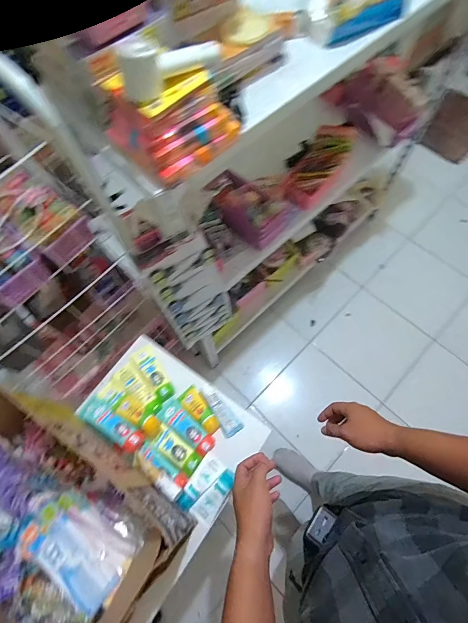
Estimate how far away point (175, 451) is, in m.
0.707
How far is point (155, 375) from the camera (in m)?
0.781
